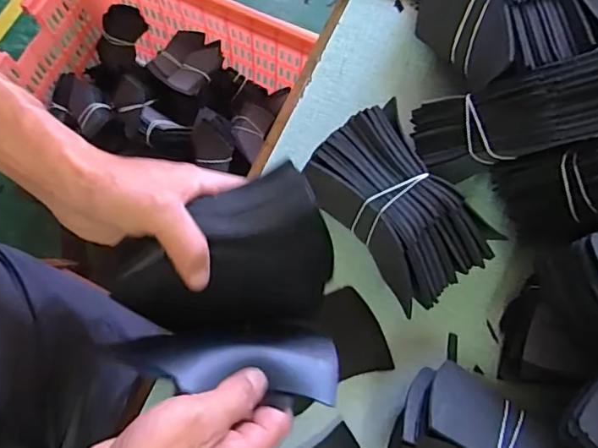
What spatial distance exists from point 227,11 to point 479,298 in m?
0.796

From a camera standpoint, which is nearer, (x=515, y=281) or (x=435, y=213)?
(x=435, y=213)

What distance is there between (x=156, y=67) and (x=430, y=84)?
786mm

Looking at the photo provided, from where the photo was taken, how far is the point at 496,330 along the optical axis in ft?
1.470

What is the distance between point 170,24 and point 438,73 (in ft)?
2.758

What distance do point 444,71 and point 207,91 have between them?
70.8 centimetres

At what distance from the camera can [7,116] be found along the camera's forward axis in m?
0.307

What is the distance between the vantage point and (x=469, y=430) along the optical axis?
357mm

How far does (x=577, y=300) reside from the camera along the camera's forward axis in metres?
0.393

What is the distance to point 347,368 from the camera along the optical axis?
434mm

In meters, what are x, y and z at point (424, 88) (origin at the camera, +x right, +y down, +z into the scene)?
(0.114, -0.125, 0.490)

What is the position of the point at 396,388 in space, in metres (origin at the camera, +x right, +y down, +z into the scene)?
(0.077, 0.132, 0.426)

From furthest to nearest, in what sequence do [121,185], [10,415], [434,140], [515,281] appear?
[515,281], [434,140], [10,415], [121,185]

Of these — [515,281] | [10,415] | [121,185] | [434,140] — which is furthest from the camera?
[515,281]

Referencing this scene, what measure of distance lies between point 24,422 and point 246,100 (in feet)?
2.877

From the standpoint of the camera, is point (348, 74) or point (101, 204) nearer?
point (101, 204)

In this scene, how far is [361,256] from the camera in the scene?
0.447 metres

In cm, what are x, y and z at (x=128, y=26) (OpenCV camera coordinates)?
(-38.1, -44.1, 114.8)

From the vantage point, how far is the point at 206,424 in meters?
0.270

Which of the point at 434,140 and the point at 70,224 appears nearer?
the point at 70,224

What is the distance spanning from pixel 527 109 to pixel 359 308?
0.198 m

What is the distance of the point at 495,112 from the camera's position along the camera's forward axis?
395 mm

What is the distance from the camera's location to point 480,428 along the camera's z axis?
1.192ft
